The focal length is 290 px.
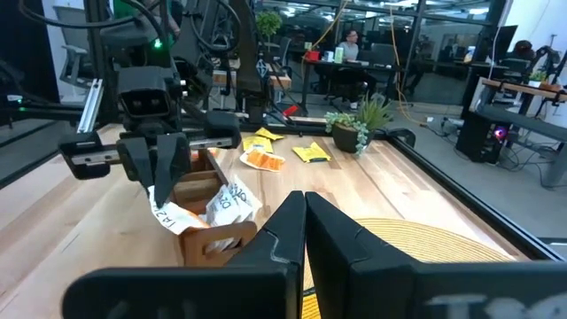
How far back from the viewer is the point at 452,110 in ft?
14.86

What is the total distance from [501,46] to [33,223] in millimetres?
4566

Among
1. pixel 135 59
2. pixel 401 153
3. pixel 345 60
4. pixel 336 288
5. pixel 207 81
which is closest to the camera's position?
pixel 336 288

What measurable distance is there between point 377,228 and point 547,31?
4701 mm

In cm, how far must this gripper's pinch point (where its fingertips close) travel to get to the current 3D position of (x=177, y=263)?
25.5

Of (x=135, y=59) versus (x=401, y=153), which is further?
(x=401, y=153)

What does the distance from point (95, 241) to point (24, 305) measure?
0.09m

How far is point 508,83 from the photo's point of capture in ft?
10.10

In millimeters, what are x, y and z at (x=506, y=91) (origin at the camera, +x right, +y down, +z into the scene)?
(2597, -776, 3306)

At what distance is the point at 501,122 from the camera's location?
298.0 cm

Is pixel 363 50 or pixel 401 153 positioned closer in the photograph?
pixel 401 153

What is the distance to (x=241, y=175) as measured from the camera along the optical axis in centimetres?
52.3

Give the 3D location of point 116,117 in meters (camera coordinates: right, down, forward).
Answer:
(-0.420, -0.105, 0.728)

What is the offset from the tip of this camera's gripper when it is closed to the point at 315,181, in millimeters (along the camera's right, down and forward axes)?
(52, 22, 422)

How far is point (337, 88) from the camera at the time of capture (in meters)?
4.48

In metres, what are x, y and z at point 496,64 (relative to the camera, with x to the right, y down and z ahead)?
(2.607, -1.148, 3.469)

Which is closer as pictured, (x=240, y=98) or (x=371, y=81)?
(x=240, y=98)

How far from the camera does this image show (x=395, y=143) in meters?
0.76

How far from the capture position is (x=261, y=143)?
65.8 centimetres

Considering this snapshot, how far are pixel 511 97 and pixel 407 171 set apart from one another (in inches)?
154.25

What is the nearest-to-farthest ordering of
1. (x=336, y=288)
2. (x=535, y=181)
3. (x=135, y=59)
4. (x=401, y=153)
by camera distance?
(x=336, y=288) → (x=135, y=59) → (x=401, y=153) → (x=535, y=181)

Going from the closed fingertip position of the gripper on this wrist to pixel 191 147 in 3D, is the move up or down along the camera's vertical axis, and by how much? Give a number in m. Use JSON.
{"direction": "up", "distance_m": 0.032}

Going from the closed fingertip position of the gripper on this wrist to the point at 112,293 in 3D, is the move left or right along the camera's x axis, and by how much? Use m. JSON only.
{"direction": "left", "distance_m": 0.030}

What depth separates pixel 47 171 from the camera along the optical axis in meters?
0.47

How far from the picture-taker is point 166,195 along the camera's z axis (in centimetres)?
27.7

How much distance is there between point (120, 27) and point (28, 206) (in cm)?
26.8

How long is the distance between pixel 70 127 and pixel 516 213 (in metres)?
2.86
